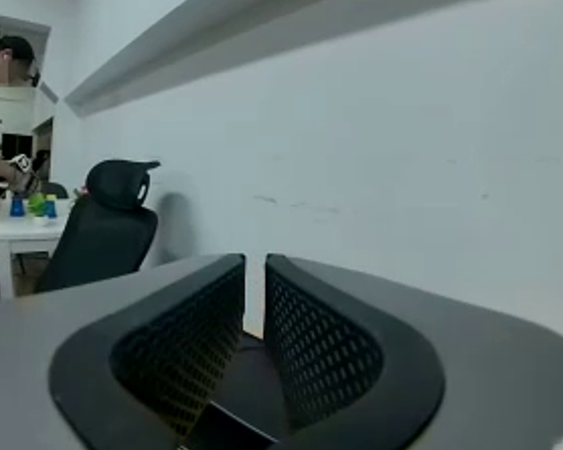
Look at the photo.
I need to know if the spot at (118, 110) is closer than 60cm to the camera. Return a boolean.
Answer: false
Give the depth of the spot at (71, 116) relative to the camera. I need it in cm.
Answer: Approximately 207.1cm.
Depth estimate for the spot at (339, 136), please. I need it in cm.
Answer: Approximately 55.9cm.
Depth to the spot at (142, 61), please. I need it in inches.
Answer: 42.8in from the camera.
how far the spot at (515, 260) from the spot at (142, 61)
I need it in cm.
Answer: 136.3cm
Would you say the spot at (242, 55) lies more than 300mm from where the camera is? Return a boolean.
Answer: true
